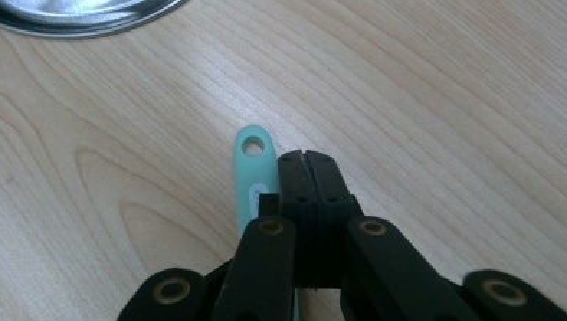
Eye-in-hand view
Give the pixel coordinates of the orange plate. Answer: No orange plate in view
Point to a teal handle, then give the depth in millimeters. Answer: (251, 172), 98 mm
